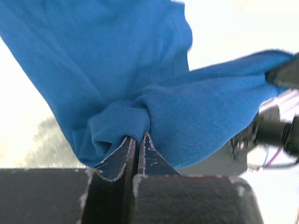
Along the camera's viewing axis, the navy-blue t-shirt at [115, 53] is 23.7cm out.
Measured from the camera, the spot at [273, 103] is 47.8cm away.
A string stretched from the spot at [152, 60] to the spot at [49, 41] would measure 12.6cm.
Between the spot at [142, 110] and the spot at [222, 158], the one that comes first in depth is the spot at [142, 110].
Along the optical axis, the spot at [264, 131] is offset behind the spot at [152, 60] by 13.9cm.
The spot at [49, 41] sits 19.7cm from the camera.
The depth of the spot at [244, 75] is 17.7cm.
